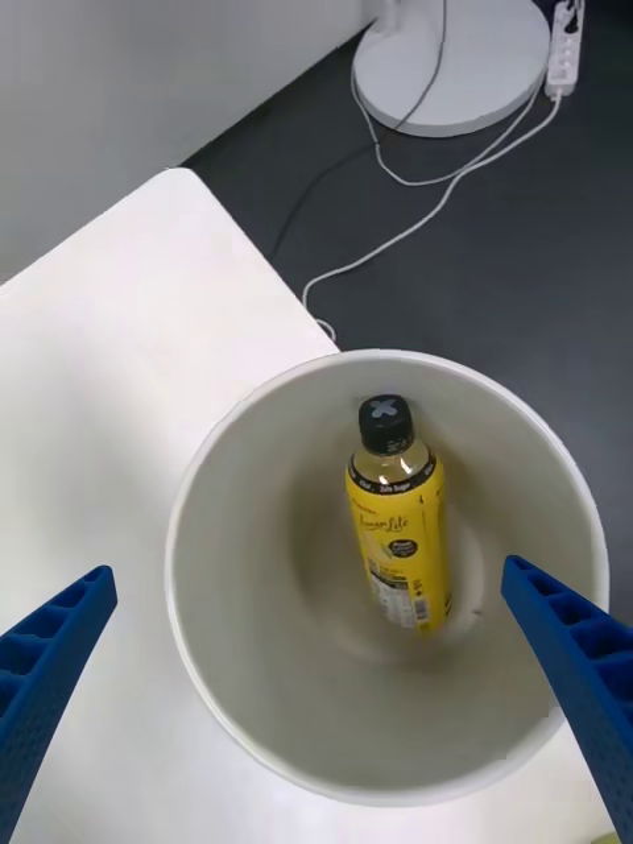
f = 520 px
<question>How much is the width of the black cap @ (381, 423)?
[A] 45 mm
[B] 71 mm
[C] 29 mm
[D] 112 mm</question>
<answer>C</answer>
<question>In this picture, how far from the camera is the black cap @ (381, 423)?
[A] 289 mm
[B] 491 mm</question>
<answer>A</answer>
